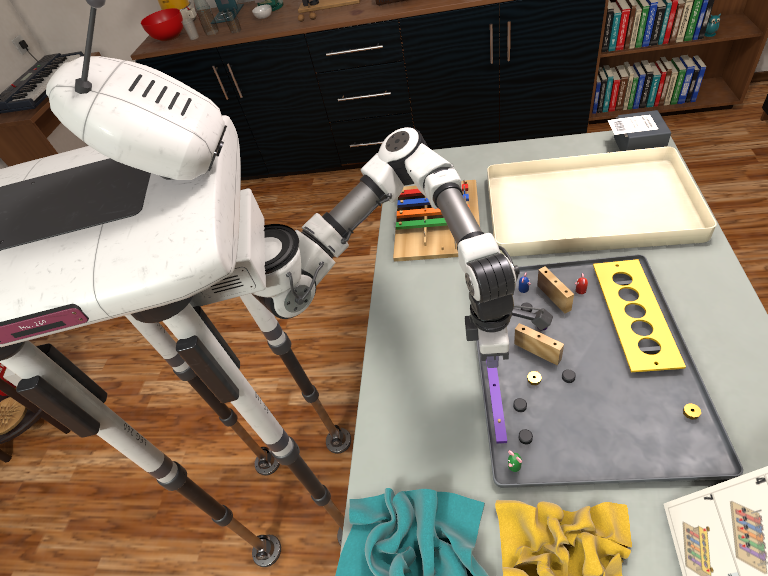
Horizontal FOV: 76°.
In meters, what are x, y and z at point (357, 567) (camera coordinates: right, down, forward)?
(-0.045, 0.475, 0.842)

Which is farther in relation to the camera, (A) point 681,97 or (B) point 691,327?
(A) point 681,97

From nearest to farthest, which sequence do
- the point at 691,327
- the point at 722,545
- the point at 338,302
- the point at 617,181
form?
the point at 722,545 < the point at 691,327 < the point at 617,181 < the point at 338,302

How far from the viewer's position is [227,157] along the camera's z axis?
0.822 meters

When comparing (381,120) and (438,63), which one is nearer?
(438,63)

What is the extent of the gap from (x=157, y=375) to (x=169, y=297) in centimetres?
177.5

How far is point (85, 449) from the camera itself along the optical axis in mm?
2043

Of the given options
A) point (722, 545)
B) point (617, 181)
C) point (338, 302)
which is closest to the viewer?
point (722, 545)

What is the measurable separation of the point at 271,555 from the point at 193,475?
0.470 meters

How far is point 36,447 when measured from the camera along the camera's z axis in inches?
82.38

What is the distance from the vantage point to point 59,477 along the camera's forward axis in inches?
77.89

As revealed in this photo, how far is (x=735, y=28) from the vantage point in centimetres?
252.5

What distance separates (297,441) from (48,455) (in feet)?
3.531

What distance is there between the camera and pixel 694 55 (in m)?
2.800

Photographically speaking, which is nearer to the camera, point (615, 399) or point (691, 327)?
point (615, 399)

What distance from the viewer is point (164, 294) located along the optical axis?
2.159ft

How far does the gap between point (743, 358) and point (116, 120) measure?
1151 mm

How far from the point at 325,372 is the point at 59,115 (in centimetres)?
157.4

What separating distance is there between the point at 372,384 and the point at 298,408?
1009 mm

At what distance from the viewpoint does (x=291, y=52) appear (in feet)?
8.081

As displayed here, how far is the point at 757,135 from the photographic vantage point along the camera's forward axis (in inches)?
102.02

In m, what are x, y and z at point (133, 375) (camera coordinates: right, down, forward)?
(-1.142, 0.399, 2.259)

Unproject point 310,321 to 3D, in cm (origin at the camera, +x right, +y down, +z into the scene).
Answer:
(-33.9, 15.5, 228.7)
